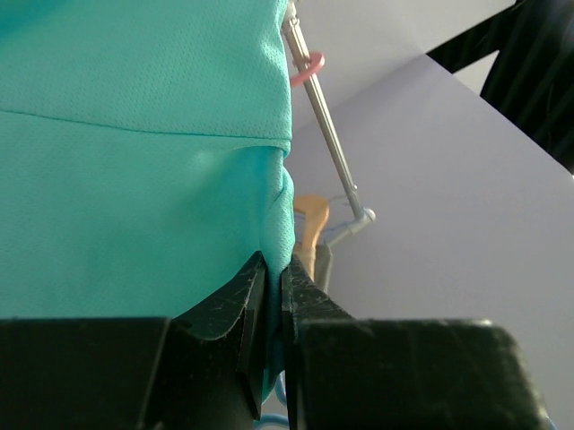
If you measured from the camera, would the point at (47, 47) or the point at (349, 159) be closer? the point at (47, 47)
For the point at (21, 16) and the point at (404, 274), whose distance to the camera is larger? the point at (404, 274)
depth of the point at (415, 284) 68.5 centimetres
